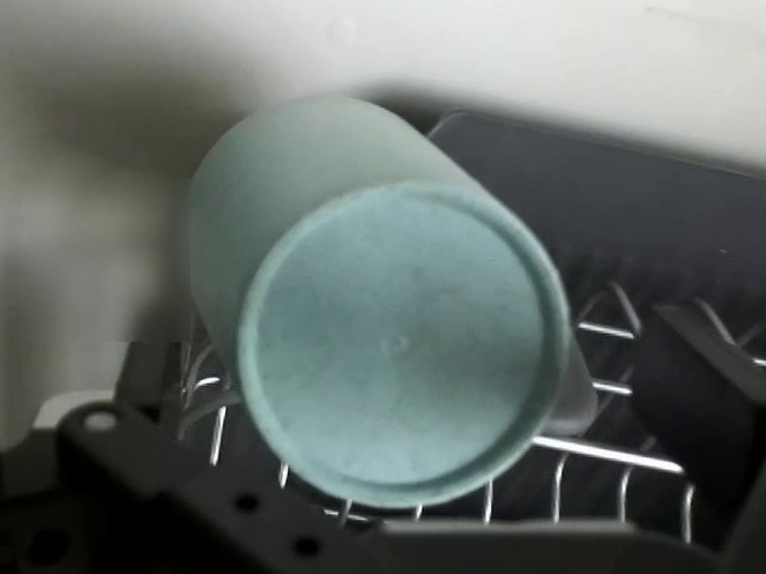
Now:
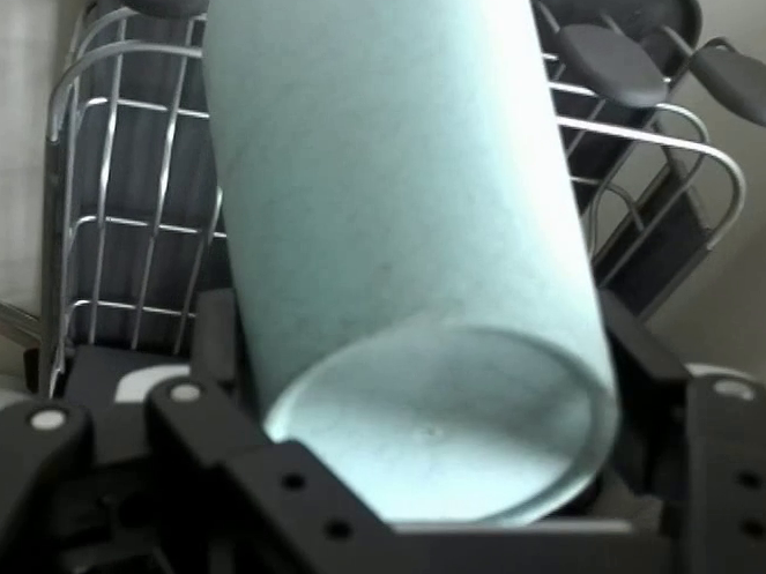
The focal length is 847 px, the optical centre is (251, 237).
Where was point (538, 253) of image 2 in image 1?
moved
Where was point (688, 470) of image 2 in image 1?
on the gripper
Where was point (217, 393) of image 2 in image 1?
on the gripper
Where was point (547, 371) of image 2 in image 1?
moved
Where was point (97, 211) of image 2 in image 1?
hidden
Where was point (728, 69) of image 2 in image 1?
out of view
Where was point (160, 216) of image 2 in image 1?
hidden
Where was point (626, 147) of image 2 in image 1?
out of view
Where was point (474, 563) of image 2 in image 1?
on the gripper
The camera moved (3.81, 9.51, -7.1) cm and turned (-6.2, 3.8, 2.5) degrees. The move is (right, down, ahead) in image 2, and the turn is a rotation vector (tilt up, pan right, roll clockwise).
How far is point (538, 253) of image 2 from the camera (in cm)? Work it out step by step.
In image 1: it moved, so can't triangulate
Depth by eye ≈ 13.4 cm
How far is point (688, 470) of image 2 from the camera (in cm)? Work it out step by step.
In image 1: it moves with the camera, so can't triangulate
Depth by eye ≈ 9.7 cm
